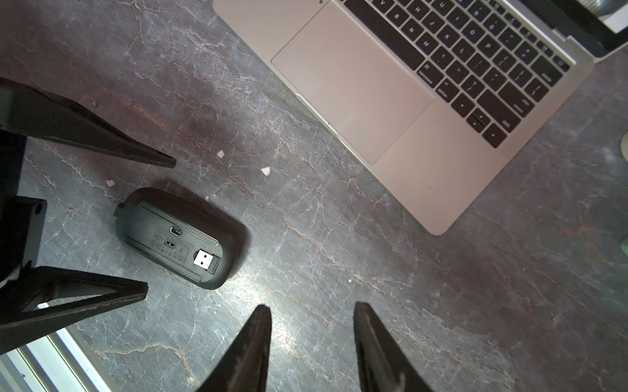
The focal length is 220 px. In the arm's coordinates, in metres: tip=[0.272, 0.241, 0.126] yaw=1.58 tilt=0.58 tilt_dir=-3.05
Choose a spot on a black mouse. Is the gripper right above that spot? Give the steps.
Black mouse: at (162, 234)
Going straight down, the gripper lands at: (318, 263)
Offset right in the picture ≈ -0.134 m
Offset up in the picture ≈ 0.025 m
Picture right, in the arm's axes = (cos(yaw), sin(yaw)) = (cos(1.58), sin(1.58)) = (-0.009, 1.000)
Picture up, in the arm's axes = (-sin(yaw), cos(yaw)) = (-1.000, -0.009)
Move = offset right * picture right + offset up * picture up = -0.134 * (-0.009, 1.000) + 0.025 * (-1.000, -0.009) = (-0.024, -0.134) m
Goal = tip + move = (0.272, 0.241) + (-0.024, -0.134) = (0.248, 0.107) m
Distance to move = sqrt((-0.024)^2 + (-0.134)^2) = 0.136 m
Lined up (within 0.02 m)? 0.136 >= 0.02, so no
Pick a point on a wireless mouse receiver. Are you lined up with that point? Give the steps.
Wireless mouse receiver: at (206, 261)
Going straight down, the gripper lands at: (318, 263)
Offset right in the picture ≈ -0.094 m
Offset up in the picture ≈ 0.005 m
Picture right, in the arm's axes = (cos(yaw), sin(yaw)) = (cos(1.58), sin(1.58)) = (-0.009, 1.000)
Picture up, in the arm's axes = (-sin(yaw), cos(yaw)) = (-1.000, -0.009)
Move = offset right * picture right + offset up * picture up = -0.094 * (-0.009, 1.000) + 0.005 * (-1.000, -0.009) = (-0.004, -0.094) m
Goal = tip + move = (0.272, 0.241) + (-0.004, -0.094) = (0.268, 0.147) m
Distance to move = sqrt((-0.004)^2 + (-0.094)^2) = 0.094 m
Lined up (within 0.02 m)? 0.094 >= 0.02, so no
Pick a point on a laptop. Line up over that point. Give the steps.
Laptop: at (356, 85)
Going straight down, the gripper lands at: (318, 263)
Offset right in the picture ≈ 0.036 m
Offset up in the picture ≈ 0.159 m
Picture right, in the arm's axes = (cos(yaw), sin(yaw)) = (cos(1.58), sin(1.58)) = (-0.009, 1.000)
Picture up, in the arm's axes = (-sin(yaw), cos(yaw)) = (-1.000, -0.009)
Move = offset right * picture right + offset up * picture up = 0.036 * (-0.009, 1.000) + 0.159 * (-1.000, -0.009) = (-0.159, 0.035) m
Goal = tip + move = (0.272, 0.241) + (-0.159, 0.035) = (0.113, 0.276) m
Distance to move = sqrt((-0.159)^2 + 0.035^2) = 0.163 m
Lined up before the move (within 0.02 m)? 0.163 >= 0.02, so no
